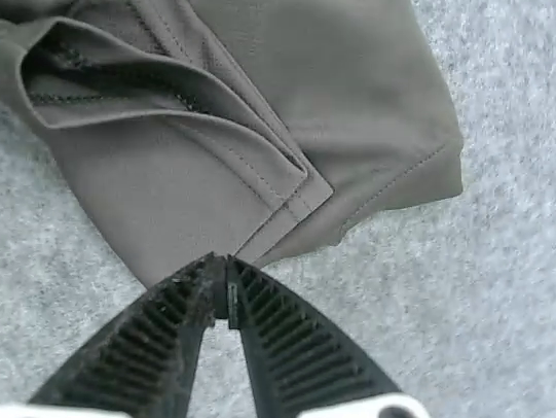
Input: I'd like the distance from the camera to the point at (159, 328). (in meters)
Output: Roughly 0.099 meters.
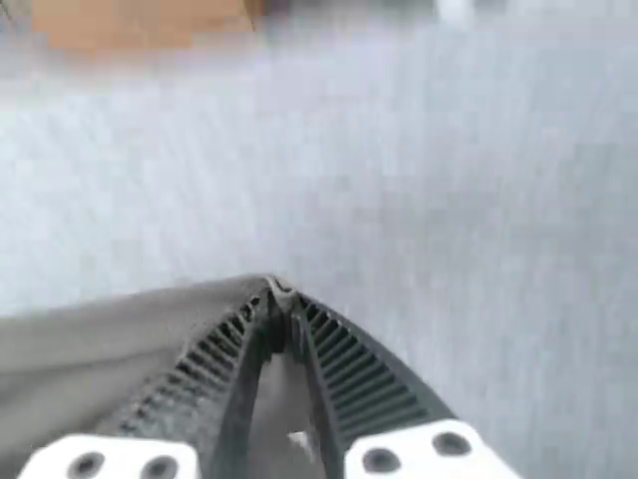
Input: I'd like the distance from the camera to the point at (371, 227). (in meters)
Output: Roughly 0.299 meters.
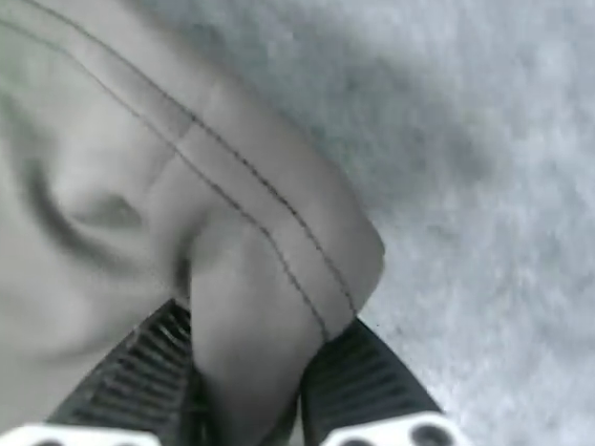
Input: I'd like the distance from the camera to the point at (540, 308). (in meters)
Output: Roughly 0.128 meters.
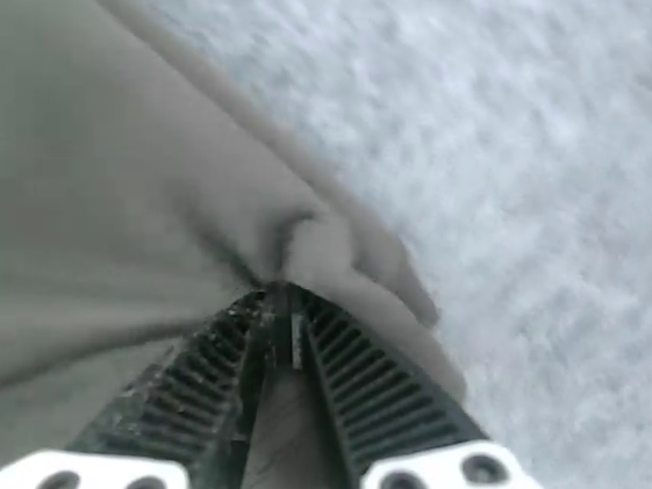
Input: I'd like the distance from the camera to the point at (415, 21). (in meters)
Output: Roughly 0.114 meters.
